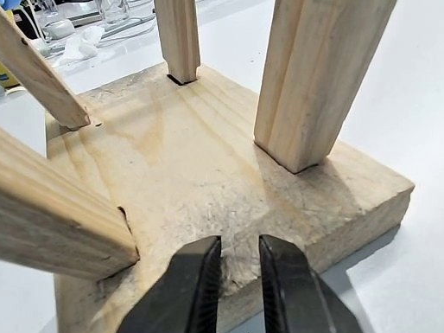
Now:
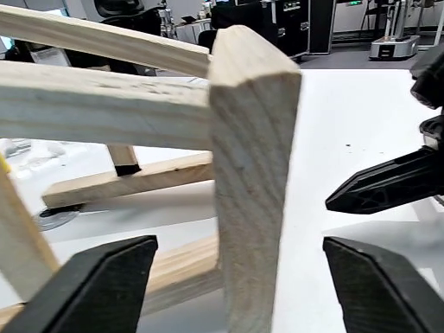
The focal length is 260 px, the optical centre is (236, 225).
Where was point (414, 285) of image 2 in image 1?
on the gripper
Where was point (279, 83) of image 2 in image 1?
moved
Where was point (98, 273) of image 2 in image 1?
on the gripper
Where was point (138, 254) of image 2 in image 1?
on the gripper
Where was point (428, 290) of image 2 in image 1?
on the gripper
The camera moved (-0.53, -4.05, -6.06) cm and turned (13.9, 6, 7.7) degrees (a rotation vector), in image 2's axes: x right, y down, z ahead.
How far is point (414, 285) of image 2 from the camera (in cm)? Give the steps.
Same point in image 1: it moves with the camera, so can't triangulate
Estimated depth ≈ 6.0 cm
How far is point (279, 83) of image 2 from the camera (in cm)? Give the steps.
Same point in image 1: it moved, so can't triangulate
Estimated depth ≈ 7.0 cm
